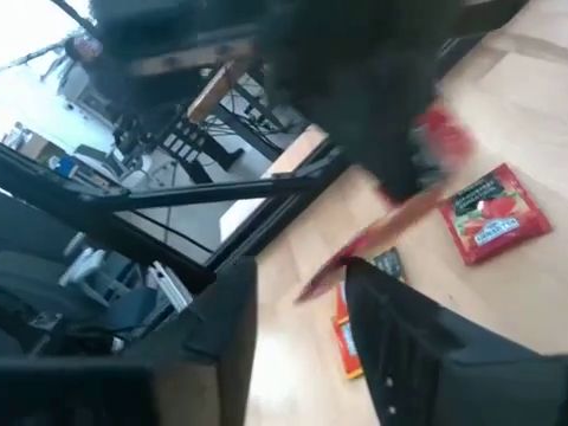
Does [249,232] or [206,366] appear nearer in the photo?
[206,366]

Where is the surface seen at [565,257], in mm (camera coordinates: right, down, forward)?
(187, 29, 259)

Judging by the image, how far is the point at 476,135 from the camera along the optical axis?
1.240 feet

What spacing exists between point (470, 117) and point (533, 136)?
0.079 m

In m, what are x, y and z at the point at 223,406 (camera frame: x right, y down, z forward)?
(-0.010, 0.031, 0.061)

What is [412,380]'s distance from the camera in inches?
2.76

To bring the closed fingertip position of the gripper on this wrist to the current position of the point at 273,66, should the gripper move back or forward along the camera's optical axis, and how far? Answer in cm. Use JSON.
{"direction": "forward", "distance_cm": 2.8}

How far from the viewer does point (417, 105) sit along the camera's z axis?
0.441 ft

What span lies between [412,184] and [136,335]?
665 millimetres

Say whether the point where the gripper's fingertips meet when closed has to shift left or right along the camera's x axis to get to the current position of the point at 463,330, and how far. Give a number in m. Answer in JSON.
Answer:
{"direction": "right", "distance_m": 0.024}

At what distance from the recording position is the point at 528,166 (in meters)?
0.317

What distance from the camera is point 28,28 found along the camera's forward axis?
4136 millimetres

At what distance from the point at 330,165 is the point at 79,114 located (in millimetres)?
5035

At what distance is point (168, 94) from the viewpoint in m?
0.156

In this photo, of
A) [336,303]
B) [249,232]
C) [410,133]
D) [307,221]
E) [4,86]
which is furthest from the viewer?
[4,86]

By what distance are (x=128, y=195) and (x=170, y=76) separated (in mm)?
381

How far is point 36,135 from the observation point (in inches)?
180.03

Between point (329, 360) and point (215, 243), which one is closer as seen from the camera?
point (329, 360)

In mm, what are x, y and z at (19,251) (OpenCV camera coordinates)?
(-1797, 261, 2538)

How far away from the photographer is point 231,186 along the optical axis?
0.510 meters

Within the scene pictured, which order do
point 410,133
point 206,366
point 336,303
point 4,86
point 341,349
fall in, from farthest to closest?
point 4,86
point 336,303
point 341,349
point 410,133
point 206,366

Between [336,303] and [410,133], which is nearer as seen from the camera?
[410,133]

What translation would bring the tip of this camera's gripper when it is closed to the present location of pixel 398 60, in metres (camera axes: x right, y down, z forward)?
(0.032, -0.070, 0.023)

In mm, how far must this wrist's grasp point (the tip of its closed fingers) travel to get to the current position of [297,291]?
351

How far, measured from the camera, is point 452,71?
0.462 m

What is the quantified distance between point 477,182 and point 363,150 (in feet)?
0.799

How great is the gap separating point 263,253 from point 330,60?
1.459 feet
